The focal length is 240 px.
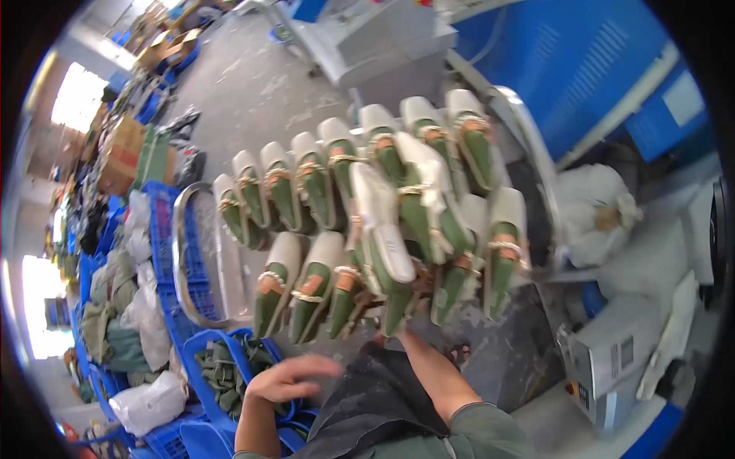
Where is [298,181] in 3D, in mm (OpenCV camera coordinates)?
(-150, -121, 490)

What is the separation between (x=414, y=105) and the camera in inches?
18.35

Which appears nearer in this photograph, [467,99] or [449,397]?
[449,397]

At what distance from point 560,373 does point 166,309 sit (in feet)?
7.688

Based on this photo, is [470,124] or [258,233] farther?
[258,233]

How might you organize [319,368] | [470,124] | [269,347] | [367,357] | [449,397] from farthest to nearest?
1. [269,347]
2. [367,357]
3. [470,124]
4. [449,397]
5. [319,368]

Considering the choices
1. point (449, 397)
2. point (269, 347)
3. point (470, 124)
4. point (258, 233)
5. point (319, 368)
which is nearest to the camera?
point (319, 368)

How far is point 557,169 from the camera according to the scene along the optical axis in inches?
28.08

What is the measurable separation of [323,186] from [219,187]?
13.11 inches

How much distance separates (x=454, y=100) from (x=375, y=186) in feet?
1.007

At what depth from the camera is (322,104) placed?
1.327 meters

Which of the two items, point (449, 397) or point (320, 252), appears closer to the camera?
point (449, 397)

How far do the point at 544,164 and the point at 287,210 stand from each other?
50.0cm

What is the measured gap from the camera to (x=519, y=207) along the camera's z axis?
0.397 metres

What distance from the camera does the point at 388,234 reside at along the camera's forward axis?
1.221 feet

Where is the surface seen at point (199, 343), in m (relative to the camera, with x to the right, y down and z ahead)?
(-0.922, 0.582, 0.957)

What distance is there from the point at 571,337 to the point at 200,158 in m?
2.449

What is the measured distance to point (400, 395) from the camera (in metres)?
0.539

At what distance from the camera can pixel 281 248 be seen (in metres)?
0.515

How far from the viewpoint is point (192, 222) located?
1505mm

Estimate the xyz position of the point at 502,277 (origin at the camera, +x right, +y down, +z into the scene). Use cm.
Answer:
(23.9, 7.2, 36.6)

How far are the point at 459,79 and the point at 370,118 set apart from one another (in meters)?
1.187

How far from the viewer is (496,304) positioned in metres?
0.366
